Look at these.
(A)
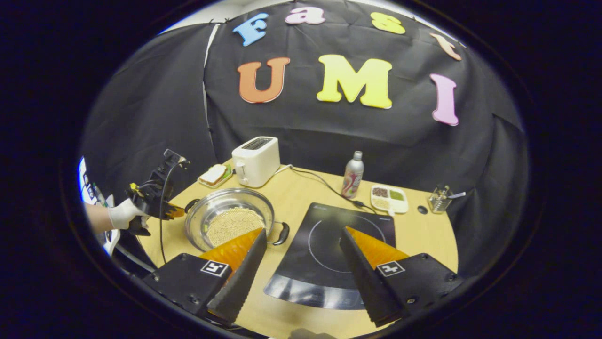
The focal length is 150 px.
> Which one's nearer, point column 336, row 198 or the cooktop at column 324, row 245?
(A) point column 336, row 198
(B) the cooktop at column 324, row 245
B
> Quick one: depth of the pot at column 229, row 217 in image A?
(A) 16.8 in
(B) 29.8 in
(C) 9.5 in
A
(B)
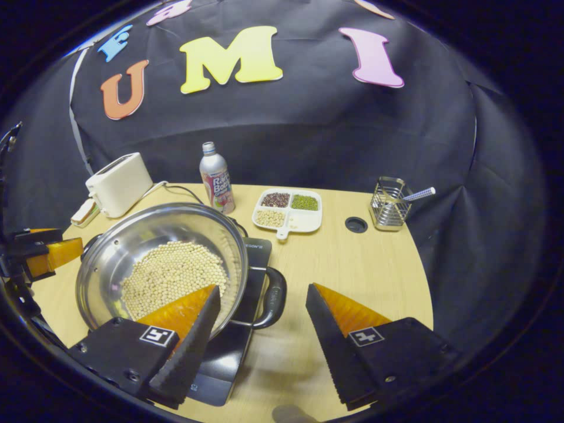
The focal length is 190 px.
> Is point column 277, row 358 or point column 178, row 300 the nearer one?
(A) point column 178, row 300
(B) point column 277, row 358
A
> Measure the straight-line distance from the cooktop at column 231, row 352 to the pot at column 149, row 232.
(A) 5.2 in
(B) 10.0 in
B
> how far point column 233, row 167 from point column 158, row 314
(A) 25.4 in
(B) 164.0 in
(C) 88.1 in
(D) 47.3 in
A
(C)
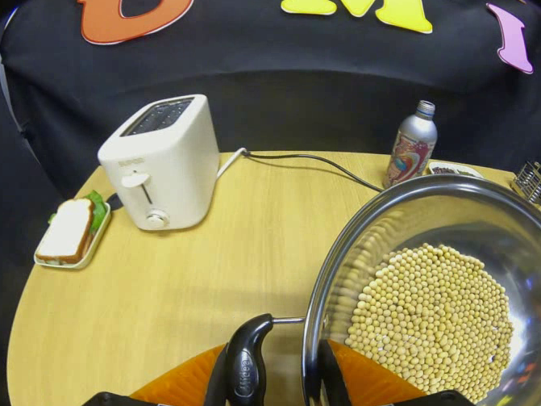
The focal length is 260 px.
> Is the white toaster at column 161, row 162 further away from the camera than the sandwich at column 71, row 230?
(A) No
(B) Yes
A
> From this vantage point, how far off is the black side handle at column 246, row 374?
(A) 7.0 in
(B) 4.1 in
B
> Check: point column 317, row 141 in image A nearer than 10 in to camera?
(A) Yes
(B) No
B
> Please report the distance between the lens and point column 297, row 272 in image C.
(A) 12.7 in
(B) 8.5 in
A
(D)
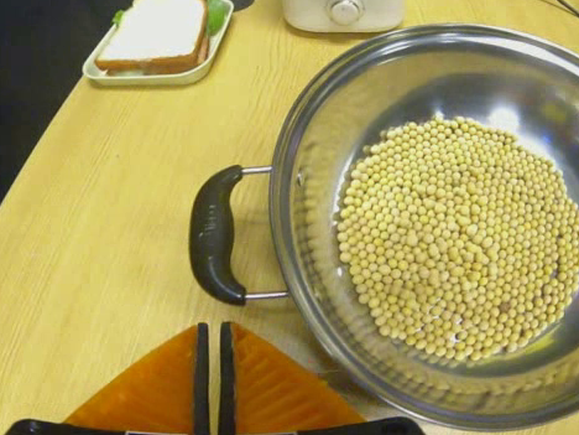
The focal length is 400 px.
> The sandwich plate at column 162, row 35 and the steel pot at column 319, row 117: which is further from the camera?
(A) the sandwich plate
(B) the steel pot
A
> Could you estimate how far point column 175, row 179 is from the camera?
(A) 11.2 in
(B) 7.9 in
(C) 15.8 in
A
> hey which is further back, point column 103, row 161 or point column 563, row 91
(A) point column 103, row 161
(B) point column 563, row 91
A
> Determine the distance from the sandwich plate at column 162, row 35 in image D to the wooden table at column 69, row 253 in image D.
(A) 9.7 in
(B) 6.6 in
A
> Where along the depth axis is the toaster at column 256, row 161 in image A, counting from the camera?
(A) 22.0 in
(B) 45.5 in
A
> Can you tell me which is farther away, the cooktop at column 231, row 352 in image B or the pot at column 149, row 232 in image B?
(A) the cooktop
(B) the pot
B
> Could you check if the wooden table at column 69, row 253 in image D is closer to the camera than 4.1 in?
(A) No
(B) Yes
A
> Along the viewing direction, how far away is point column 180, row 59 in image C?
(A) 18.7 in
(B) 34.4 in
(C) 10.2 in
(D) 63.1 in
A
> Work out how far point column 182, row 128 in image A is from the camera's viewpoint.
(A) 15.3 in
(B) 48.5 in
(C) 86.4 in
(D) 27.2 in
D
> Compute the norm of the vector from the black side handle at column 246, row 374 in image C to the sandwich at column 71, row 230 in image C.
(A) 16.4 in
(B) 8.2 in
A
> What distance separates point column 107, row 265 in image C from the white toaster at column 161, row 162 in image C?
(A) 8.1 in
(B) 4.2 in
A
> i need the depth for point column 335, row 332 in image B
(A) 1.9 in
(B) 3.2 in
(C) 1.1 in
B
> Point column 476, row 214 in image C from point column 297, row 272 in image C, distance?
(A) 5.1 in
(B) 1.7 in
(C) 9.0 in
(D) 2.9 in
C
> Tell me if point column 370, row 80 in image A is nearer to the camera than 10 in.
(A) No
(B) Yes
A
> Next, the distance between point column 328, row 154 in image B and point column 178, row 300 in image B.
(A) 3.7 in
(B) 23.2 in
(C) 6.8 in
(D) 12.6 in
B
